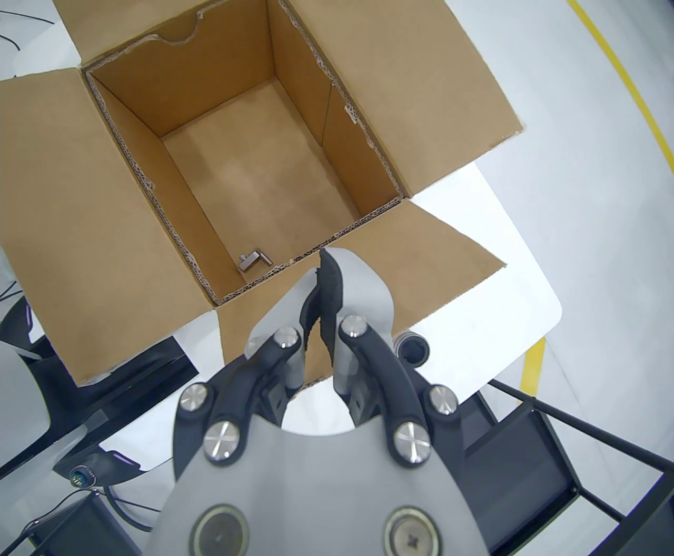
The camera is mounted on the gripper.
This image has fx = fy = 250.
How far back from the lens is the white worktop at <526, 300>, in m? Reply in plain English.
=> Roughly 0.444 m.
is pixel <555, 34> behind the brown cardboard box at <69, 210> depth-wise
True or false?
=> True.
Work out how far pixel <207, 432> is from the camera's viewpoint. Give it in m. Reply in plain English.
=> Around 0.057 m.
What is the distance between the brown cardboard box at <69, 210> and pixel <421, 19>, measured point to point, in m? Reply in plain English.
=> They're about 0.375 m apart.
Pixel <105, 430> and pixel <394, 246>: which one is nearer to the camera? Reply in plain English.
=> Pixel <394, 246> is closest.
